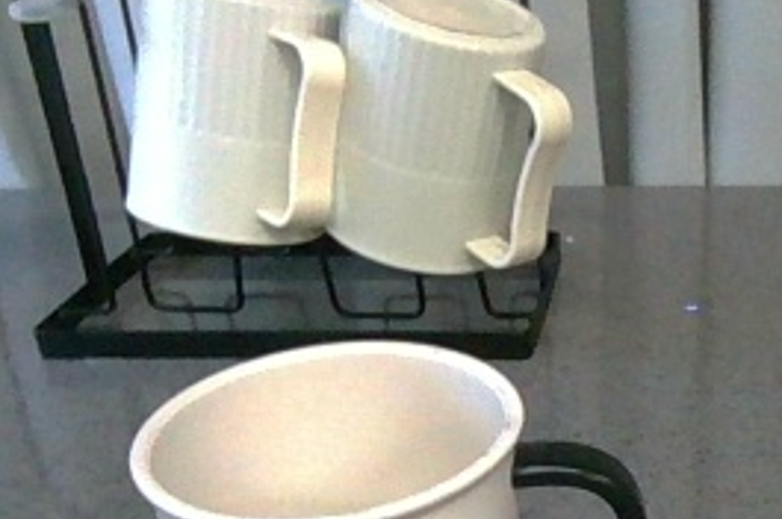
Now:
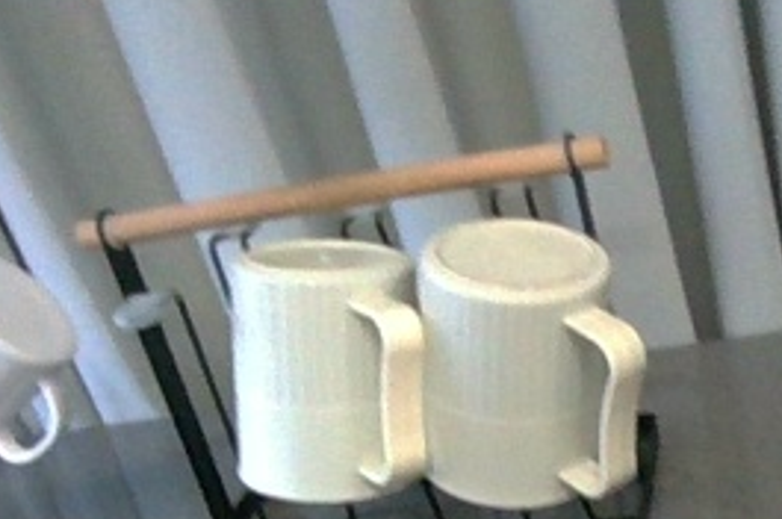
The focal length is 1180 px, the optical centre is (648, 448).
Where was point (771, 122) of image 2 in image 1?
out of view
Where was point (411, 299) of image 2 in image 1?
[335, 37]
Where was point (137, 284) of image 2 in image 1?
out of view
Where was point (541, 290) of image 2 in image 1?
[476, 38]
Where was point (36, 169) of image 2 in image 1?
out of view
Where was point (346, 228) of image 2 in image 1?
out of view
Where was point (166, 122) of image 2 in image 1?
out of view
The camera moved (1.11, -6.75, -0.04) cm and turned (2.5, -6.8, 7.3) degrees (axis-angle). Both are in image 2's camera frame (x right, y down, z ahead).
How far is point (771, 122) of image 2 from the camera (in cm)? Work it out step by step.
Same point in image 1: out of view, so can't triangulate
Depth by eye ≈ 69.8 cm
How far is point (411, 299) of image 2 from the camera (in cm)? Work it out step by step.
Same point in image 1: (335, 37)
Lens distortion: small
With the camera's turn undone = (335, 37) rotated by (-2.5, 6.8, -7.3) degrees = (440, 136)
Disparity in y = 136 - 299 = -163 px
Pixels from centre = 136 - 448 = -312 px
Depth = (focal length · move down - pixels from centre · move ahead) / disparity = (1180 · (-6.75) - (-312) · (-0.04)) / (-163) = (-7965 - 12.48) / (-163) = -7977.48 / (-163) = 48.9 cm
